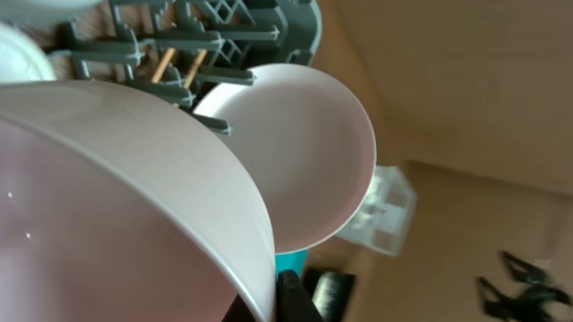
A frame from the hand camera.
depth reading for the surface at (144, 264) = 0.126 meters
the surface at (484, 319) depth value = 1.051 meters
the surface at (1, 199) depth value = 0.109 meters
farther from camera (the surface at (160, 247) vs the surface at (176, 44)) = The surface at (176, 44)
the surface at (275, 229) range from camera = 0.295 meters
